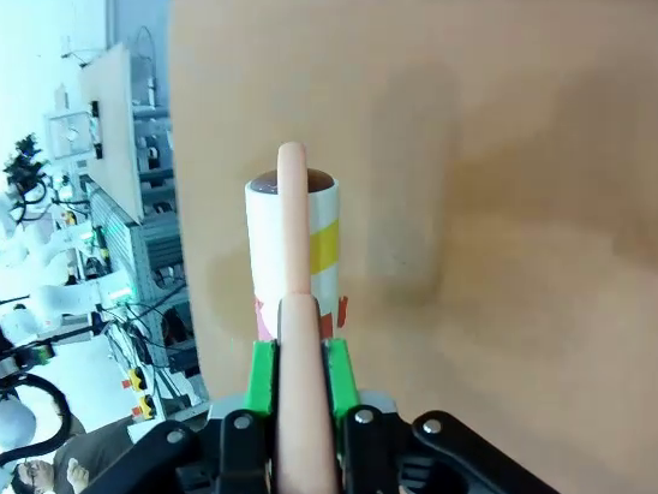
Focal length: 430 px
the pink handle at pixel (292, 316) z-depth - 15.8 cm
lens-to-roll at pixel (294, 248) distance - 16.8 cm
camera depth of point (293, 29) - 29.3 cm
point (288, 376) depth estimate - 12.9 cm
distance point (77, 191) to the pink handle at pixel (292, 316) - 346.5 cm
